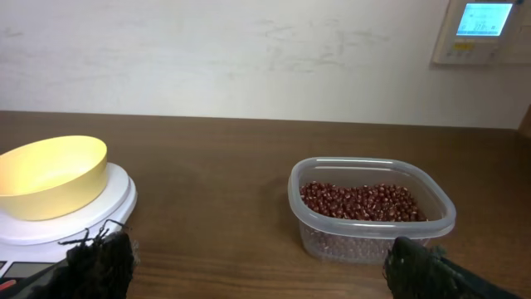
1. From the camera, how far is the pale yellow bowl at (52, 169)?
approximately 344 mm
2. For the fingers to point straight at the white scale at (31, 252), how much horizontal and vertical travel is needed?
left 232 mm and down 133 mm
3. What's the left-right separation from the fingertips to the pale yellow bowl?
left 273 mm
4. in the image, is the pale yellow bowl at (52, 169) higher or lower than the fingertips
higher
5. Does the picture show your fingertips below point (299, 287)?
no
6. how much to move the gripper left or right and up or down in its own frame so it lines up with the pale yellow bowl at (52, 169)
left 273 mm and down 96 mm
